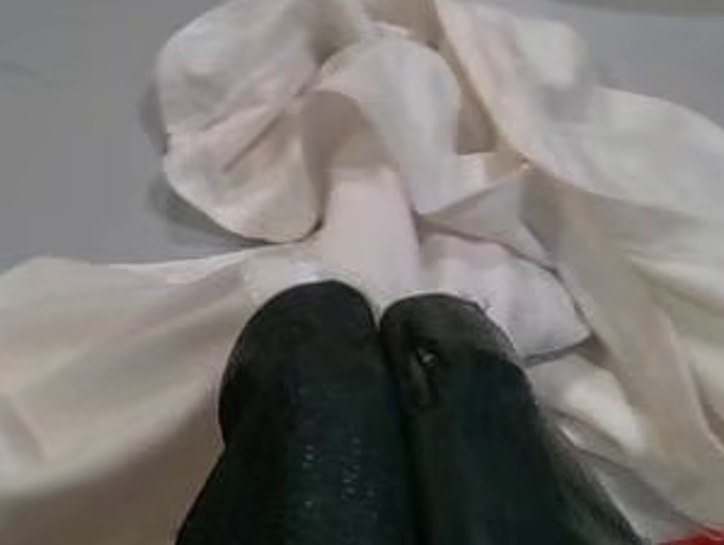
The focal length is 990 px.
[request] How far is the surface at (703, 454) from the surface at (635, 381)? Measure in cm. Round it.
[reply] Roughly 3cm in a straight line.
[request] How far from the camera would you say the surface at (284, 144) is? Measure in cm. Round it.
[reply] 38cm from the camera.
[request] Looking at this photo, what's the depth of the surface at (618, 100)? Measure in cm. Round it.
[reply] 36cm from the camera.
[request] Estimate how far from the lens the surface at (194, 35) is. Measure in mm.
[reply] Roughly 434mm.
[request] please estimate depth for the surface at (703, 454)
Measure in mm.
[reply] Looks like 257mm.
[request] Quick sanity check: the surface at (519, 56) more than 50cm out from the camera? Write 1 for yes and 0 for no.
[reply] 0
